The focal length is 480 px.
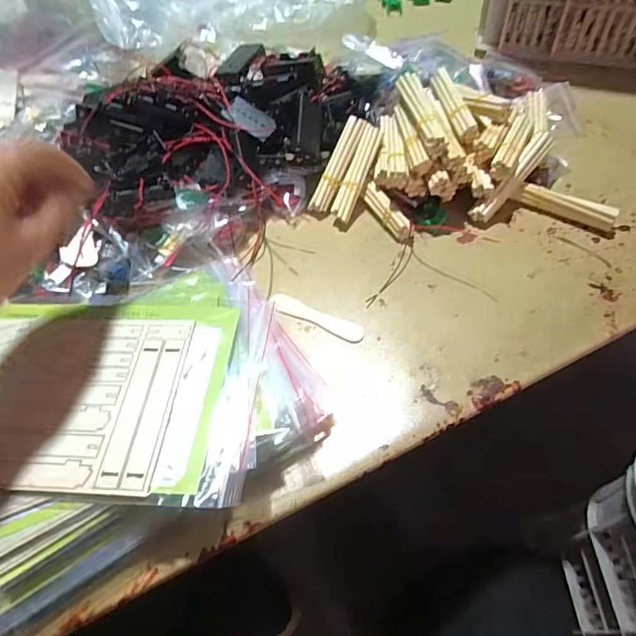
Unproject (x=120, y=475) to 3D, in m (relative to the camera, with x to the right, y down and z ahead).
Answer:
(-0.121, 0.097, 0.293)

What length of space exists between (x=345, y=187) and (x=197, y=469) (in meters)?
0.31

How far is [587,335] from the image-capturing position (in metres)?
0.39

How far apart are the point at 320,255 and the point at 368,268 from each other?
0.166ft

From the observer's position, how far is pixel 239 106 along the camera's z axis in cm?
48.6

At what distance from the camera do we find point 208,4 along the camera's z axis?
0.59 m

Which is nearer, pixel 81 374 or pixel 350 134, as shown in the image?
pixel 81 374

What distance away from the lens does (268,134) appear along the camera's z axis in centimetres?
48.3

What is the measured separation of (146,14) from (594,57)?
0.55 meters

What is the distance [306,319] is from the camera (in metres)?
0.42

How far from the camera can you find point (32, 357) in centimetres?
35.0

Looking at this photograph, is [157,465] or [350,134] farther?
[350,134]

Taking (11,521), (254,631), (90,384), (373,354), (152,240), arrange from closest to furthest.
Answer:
(11,521) < (90,384) < (373,354) < (152,240) < (254,631)

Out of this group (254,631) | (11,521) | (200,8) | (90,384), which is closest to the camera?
(11,521)

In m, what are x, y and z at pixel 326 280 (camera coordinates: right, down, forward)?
(0.008, -0.035, 0.449)

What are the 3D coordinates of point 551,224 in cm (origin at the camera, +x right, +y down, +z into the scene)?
(22.6, -9.0, 46.0)

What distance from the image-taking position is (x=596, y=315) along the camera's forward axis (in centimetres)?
39.8

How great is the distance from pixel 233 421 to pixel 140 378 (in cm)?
7.6

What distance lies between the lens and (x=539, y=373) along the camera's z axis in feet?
1.23

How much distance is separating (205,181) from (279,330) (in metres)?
0.18

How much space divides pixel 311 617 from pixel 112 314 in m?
0.75

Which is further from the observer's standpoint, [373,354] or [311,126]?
[311,126]

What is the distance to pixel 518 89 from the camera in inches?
21.48
